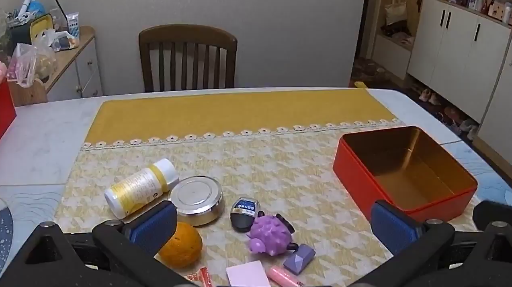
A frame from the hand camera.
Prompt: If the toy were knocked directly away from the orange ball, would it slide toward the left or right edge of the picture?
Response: right

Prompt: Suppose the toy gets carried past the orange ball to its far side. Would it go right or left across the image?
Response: left

